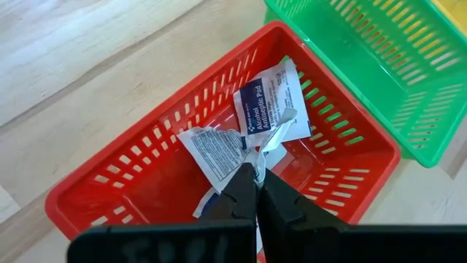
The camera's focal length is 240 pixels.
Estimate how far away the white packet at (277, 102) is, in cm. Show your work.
Real size ≈ 4.9 cm
Opposite edges: (236, 111), (303, 97)
Apparent size = √((303 − 236)² + (111 − 97)²) = 68 px
Distance = focal length × real size / apparent size = 240 × 4.9 / 68 = 17.3 cm
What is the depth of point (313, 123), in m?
0.172
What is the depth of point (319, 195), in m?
0.162
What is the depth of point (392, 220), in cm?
19.5
